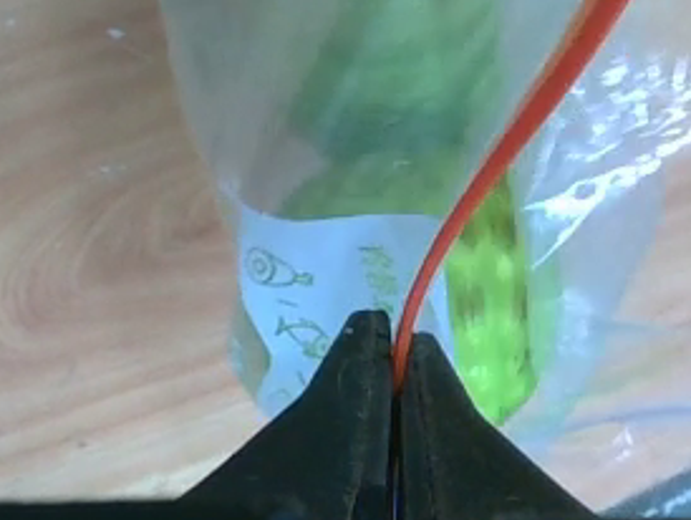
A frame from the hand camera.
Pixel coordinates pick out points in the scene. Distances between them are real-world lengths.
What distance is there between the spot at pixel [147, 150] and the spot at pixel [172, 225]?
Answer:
It comes to 25 mm.
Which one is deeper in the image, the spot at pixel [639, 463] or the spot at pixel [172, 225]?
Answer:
The spot at pixel [639, 463], it's more distant.
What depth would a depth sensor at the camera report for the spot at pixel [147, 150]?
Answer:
It's 300 mm away.
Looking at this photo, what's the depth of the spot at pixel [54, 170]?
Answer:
About 292 mm from the camera.
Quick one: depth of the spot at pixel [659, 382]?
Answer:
I'd estimate 401 mm.
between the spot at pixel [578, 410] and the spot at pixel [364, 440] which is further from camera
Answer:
The spot at pixel [578, 410] is further away.
